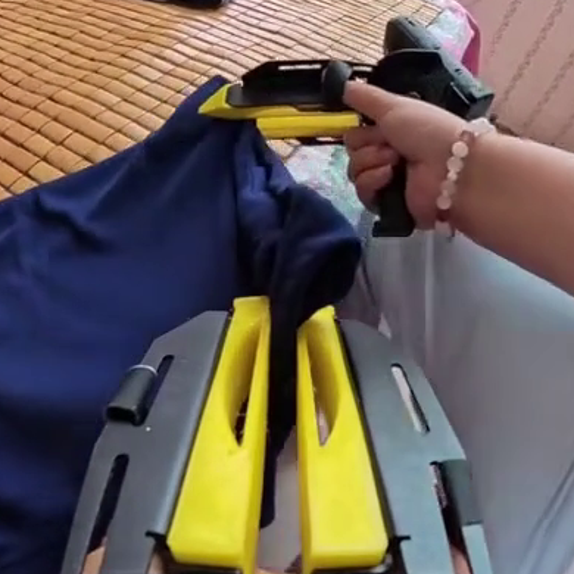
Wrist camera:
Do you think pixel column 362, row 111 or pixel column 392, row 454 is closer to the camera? Pixel column 392, row 454
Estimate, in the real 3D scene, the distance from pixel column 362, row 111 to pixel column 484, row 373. 19.9 cm
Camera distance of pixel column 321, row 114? 27.8 cm
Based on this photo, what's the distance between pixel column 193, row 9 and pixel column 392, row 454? 72.1 cm
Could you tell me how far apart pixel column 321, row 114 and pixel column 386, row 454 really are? 25.6 cm
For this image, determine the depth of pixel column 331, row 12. 64.2 cm
